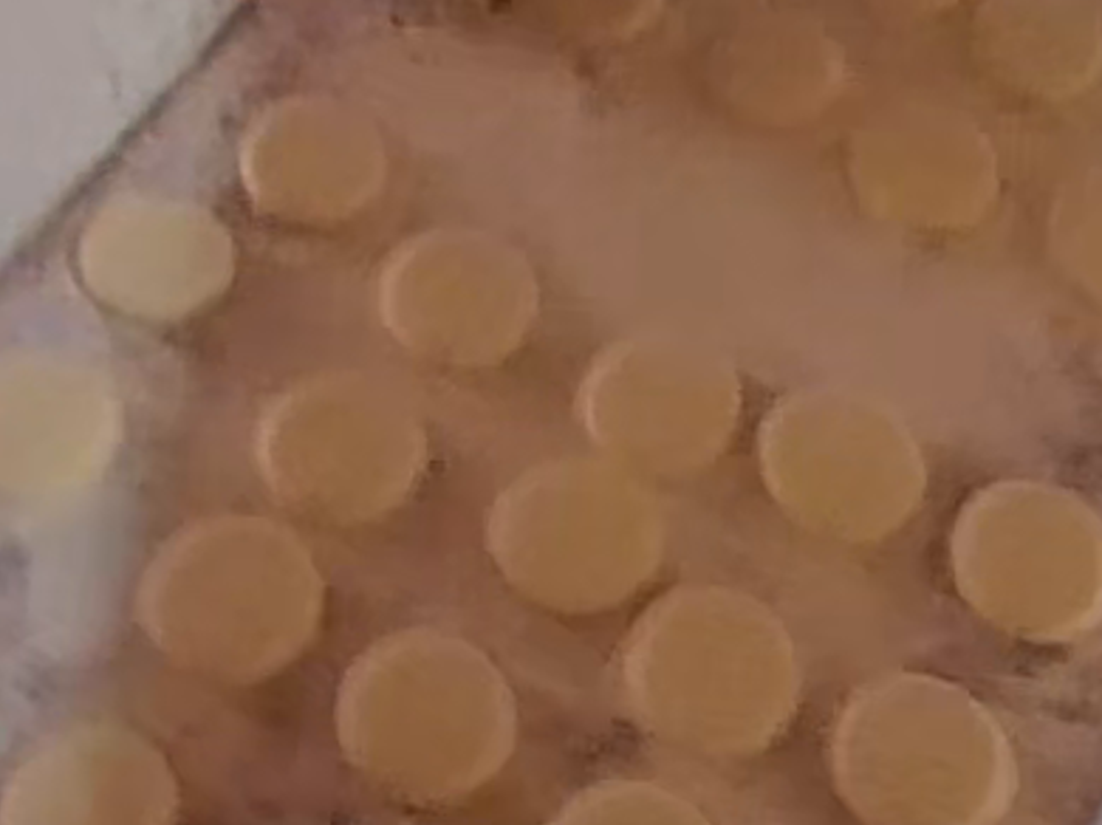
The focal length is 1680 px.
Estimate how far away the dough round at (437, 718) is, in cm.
53.0
